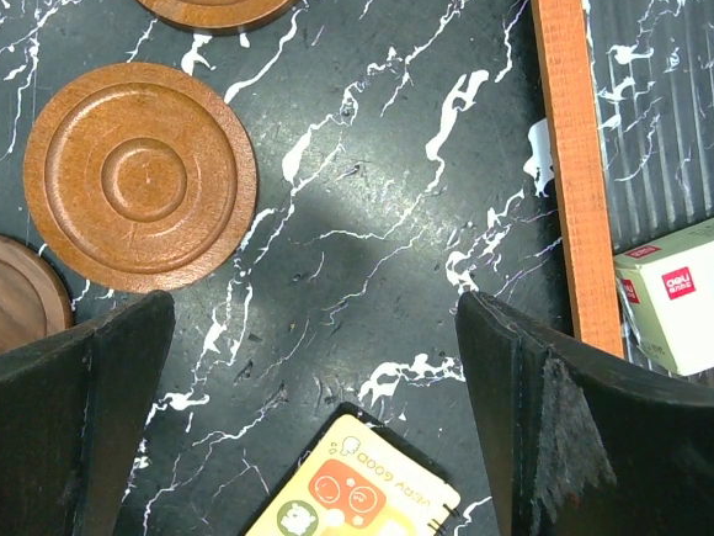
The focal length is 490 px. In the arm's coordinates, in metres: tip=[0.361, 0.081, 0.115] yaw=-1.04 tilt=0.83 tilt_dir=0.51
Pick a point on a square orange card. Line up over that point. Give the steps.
Square orange card: pixel (358, 481)
Going straight down, the gripper lands at: (316, 268)
Offset right in the image ~ 0.022 m
Offset up in the image ~ -0.110 m
Image right, in the arm's axes = (cos(yaw), sin(yaw)) = (cos(-1.04), sin(-1.04)) = (0.506, -0.862)
Image up, in the arm's axes = (-sin(yaw), cos(yaw)) = (0.862, 0.506)
Move = offset right * image right + offset up * image up = 0.022 * (0.506, -0.862) + (-0.110) * (0.862, 0.506) = (-0.084, -0.075) m
New position = tip + move = (0.361, 0.081) + (-0.084, -0.075) = (0.277, 0.006) m
Length of the move = sqrt((-0.084)**2 + (-0.075)**2) = 0.113 m
Lined up before the move (within 0.02 m)? 0.113 >= 0.02, so no
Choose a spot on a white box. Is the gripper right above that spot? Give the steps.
White box: pixel (678, 291)
Going straight down, the gripper lands at: (316, 268)
Offset right in the image ~ 0.164 m
Offset up in the image ~ -0.007 m
Image right, in the arm's axes = (cos(yaw), sin(yaw)) = (cos(-1.04), sin(-1.04)) = (0.506, -0.862)
Image up, in the arm's axes = (-sin(yaw), cos(yaw)) = (0.862, 0.506)
Move = offset right * image right + offset up * image up = 0.164 * (0.506, -0.862) + (-0.007) * (0.862, 0.506) = (0.077, -0.145) m
New position = tip + move = (0.361, 0.081) + (0.077, -0.145) = (0.438, -0.064) m
Length of the move = sqrt(0.077**2 + (-0.145)**2) = 0.164 m
Lined up (within 0.02 m)? 0.164 >= 0.02, so no
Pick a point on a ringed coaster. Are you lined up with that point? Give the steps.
Ringed coaster: pixel (144, 191)
Going straight down, the gripper lands at: (316, 268)
Offset right in the image ~ -0.083 m
Offset up in the image ~ 0.038 m
Image right, in the arm's axes = (cos(yaw), sin(yaw)) = (cos(-1.04), sin(-1.04)) = (0.506, -0.862)
Image up, in the arm's axes = (-sin(yaw), cos(yaw)) = (0.862, 0.506)
Move = offset right * image right + offset up * image up = -0.083 * (0.506, -0.862) + 0.038 * (0.862, 0.506) = (-0.009, 0.091) m
New position = tip + move = (0.361, 0.081) + (-0.009, 0.091) = (0.352, 0.172) m
Length of the move = sqrt((-0.009)**2 + 0.091**2) = 0.091 m
Lined up (within 0.02 m)? 0.091 >= 0.02, so no
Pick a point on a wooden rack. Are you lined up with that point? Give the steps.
Wooden rack: pixel (568, 143)
Going straight down, the gripper lands at: (316, 268)
Offset right in the image ~ 0.118 m
Offset up in the image ~ 0.061 m
Image right, in the arm's axes = (cos(yaw), sin(yaw)) = (cos(-1.04), sin(-1.04)) = (0.506, -0.862)
Image up, in the arm's axes = (-sin(yaw), cos(yaw)) = (0.862, 0.506)
Move = offset right * image right + offset up * image up = 0.118 * (0.506, -0.862) + 0.061 * (0.862, 0.506) = (0.112, -0.071) m
New position = tip + move = (0.361, 0.081) + (0.112, -0.071) = (0.473, 0.010) m
Length of the move = sqrt(0.112**2 + (-0.071)**2) = 0.133 m
Lined up (within 0.02 m)? 0.133 >= 0.02, so no
